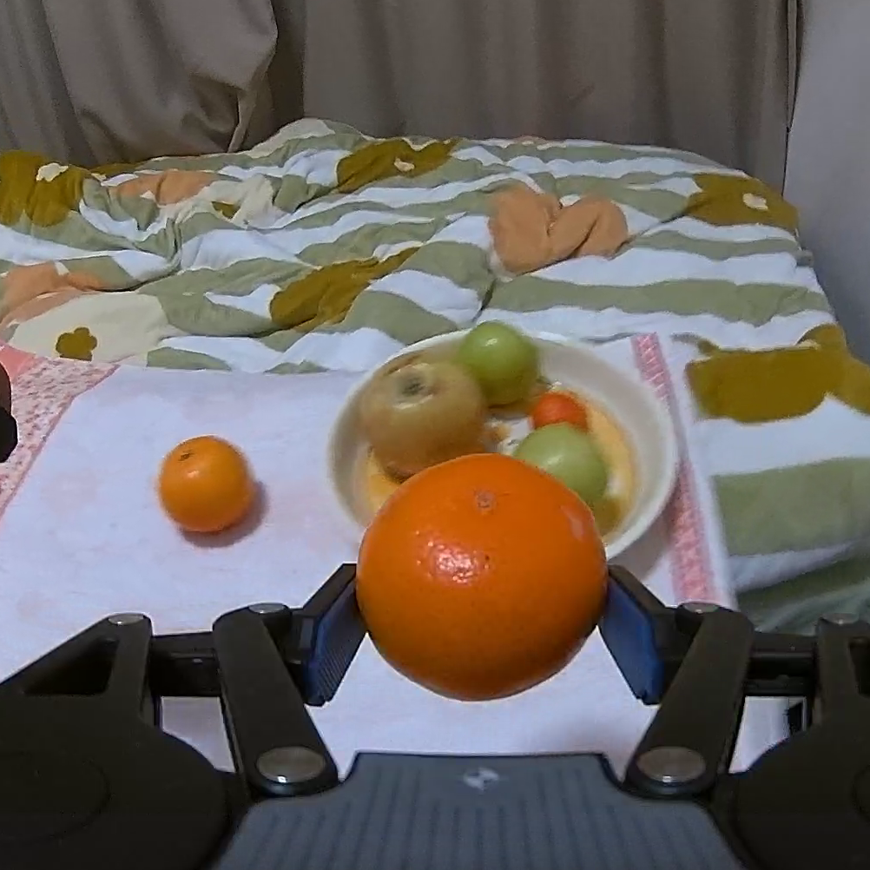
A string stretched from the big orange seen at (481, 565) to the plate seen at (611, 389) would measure 31 cm.
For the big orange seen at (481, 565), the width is 5 cm.
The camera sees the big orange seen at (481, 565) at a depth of 12 cm.
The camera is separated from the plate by 41 cm.
